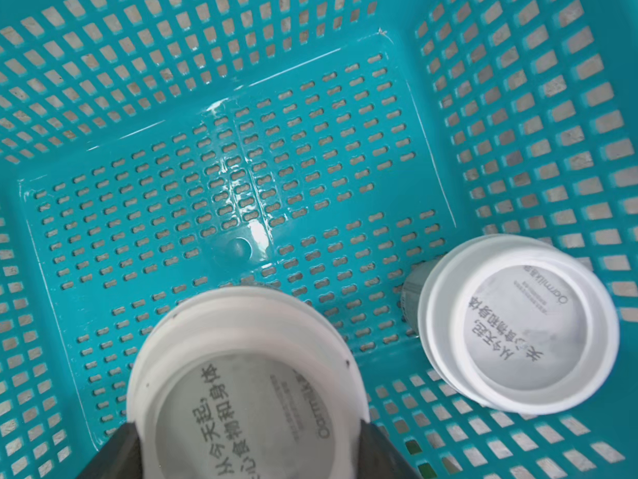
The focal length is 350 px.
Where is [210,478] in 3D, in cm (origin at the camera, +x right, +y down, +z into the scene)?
(-2.8, 5.6, 8.4)

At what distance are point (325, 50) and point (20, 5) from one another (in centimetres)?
16.2

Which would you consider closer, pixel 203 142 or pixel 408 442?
pixel 408 442

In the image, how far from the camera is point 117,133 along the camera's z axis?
0.21 m

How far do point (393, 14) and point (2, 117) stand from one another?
23.0 cm

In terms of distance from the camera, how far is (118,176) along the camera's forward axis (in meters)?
0.21

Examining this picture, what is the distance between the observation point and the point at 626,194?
0.16 meters

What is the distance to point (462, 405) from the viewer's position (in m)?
0.20

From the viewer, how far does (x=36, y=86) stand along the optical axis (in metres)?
0.16

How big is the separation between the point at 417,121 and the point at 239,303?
186 mm

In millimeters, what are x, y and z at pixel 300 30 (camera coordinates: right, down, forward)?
(-13, -116, 206)

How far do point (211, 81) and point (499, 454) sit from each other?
0.768ft

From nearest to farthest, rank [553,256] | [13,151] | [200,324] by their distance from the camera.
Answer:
[200,324]
[553,256]
[13,151]

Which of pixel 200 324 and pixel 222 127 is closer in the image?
pixel 200 324

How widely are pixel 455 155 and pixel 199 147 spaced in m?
0.16

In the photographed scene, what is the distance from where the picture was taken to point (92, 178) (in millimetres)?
208

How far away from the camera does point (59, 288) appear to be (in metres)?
0.21

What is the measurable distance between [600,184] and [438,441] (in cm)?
12.9

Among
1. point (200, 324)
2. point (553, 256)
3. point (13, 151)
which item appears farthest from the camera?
point (13, 151)

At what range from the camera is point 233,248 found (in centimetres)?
21.8

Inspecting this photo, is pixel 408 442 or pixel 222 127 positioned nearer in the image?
pixel 408 442

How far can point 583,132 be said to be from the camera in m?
0.17

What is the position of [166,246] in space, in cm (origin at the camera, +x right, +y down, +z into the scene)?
(-10.2, 0.4, 21.5)
